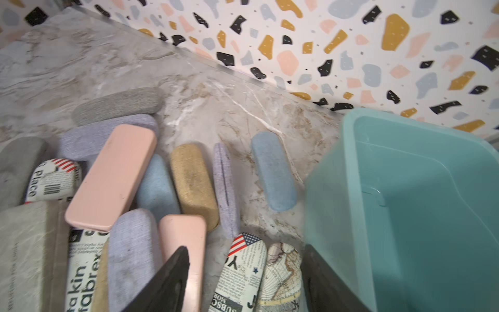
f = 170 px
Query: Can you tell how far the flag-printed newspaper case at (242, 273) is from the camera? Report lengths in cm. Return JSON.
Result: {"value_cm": 26}
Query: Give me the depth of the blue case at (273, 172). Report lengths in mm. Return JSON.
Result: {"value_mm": 331}
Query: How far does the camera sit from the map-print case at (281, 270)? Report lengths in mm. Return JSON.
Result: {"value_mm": 268}
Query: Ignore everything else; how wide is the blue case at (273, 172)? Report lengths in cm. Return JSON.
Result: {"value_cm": 7}
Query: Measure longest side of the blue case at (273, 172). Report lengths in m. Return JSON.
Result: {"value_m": 0.16}
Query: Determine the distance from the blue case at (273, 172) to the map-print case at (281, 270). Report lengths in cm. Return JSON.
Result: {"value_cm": 15}
